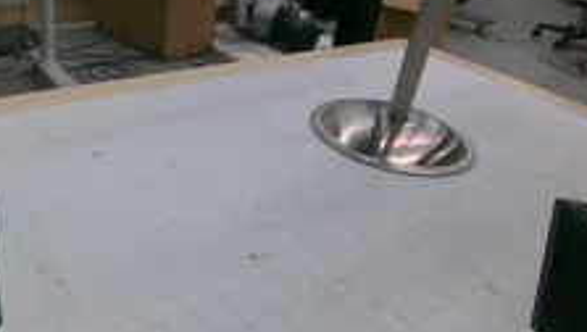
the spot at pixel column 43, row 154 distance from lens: 40.5 cm
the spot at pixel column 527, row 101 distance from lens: 70.6 cm
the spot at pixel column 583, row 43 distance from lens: 393.8 cm
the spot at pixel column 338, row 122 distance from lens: 53.8 cm
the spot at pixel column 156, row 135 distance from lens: 46.5 cm
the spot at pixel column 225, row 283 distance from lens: 32.3 cm
